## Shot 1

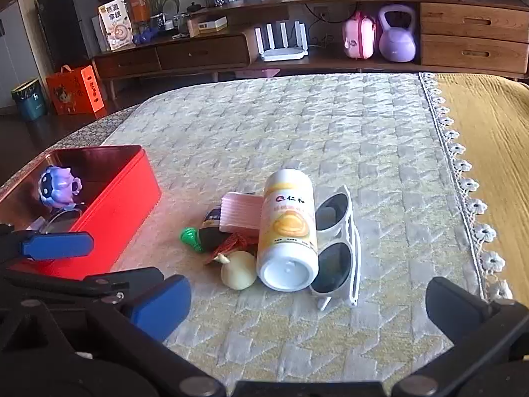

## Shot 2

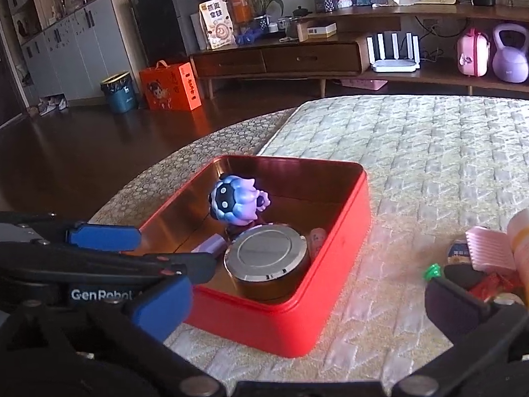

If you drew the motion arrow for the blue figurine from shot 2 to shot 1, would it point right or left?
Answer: left
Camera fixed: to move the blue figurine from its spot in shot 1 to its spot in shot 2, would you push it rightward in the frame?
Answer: yes
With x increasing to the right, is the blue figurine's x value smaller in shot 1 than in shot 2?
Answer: yes
